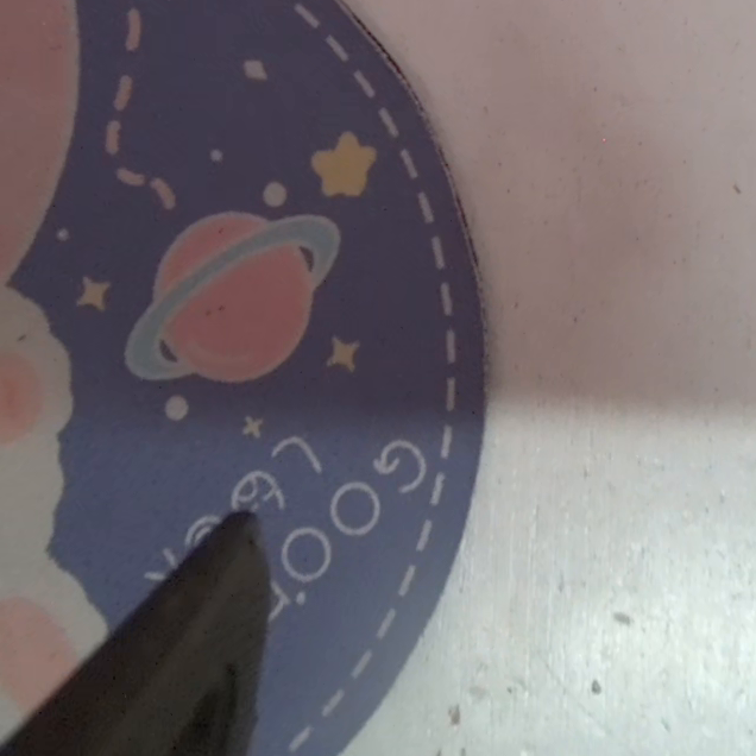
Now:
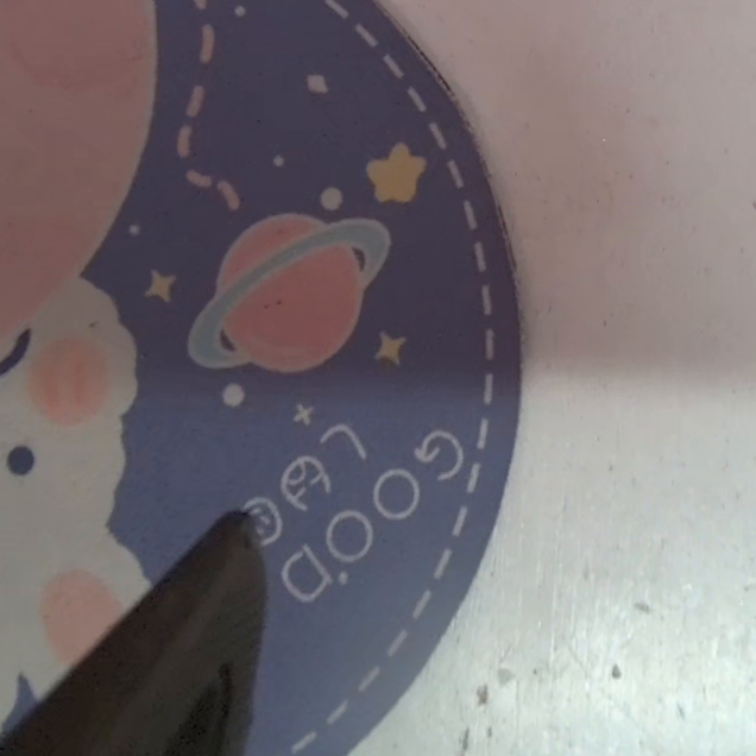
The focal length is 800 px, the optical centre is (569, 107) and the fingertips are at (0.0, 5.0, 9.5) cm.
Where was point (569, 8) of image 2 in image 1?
out of view
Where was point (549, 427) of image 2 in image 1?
[518, 432]
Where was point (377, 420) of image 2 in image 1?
[332, 431]
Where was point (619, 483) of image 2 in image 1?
[596, 489]
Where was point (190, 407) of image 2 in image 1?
[131, 422]
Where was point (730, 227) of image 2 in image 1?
[709, 213]
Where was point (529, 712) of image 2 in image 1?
[505, 732]
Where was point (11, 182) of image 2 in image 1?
out of view
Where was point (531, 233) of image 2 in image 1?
[494, 225]
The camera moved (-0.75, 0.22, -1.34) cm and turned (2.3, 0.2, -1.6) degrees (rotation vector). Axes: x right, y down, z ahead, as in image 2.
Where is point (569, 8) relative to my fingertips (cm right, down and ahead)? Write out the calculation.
Match in image 1: out of view, so can't triangulate
Estimated depth ≈ 16.3 cm
Right of the camera = (x - centre x) * depth / focal length = (569 - 569) * 16.3 / 800 = 0.0 cm
Down from the camera = (y - centre y) * depth / focal length = (8 - 107) * 16.3 / 800 = -2.0 cm
Offset = (right, down, depth) - fingertips = (0.0, -2.0, 16.3) - (0.0, 5.0, 9.5) = (0.0, -7.0, 6.8) cm
Between the fingers? no
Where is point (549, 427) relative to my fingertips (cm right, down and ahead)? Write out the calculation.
Match in image 1: (518, 432)
Lens distortion: small
Corrected for the turn = (518, 432) rotated by (-2.3, -0.2, 1.6) degrees = (505, 469)
Disparity in x = 505 - 549 = -44 px
Pixels from centre = 505 - 569 = -64 px
Depth = (focal length * move right - pixels from centre * move ahead) / disparity = (800 * (-0.75) - (-64) * (-1.34)) / (-44) = (-600 - 85.76) / (-44) = -685.76 / (-44) = 15.6 cm
Right of the camera ≈ -0.4 cm
Down from the camera ≈ 5.8 cm
Offset = (right, down, depth) - fingertips = (-0.4, 5.8, 15.6) - (0.0, 5.0, 9.5) = (-0.4, 0.8, 6.1) cm
Between the fingers? no
